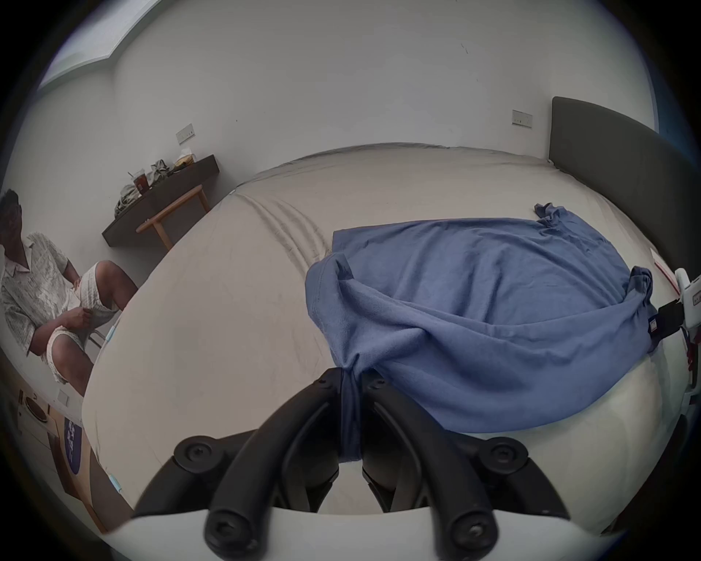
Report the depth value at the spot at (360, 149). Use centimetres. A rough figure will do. around 103 centimetres
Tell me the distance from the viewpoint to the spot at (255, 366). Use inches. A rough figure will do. around 9 inches
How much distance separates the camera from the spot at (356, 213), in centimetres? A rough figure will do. around 44 centimetres
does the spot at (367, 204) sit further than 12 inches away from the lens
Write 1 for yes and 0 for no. 1
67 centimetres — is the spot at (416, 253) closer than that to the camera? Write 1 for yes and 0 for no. 1
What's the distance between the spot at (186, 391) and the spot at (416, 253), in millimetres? around 383 millimetres
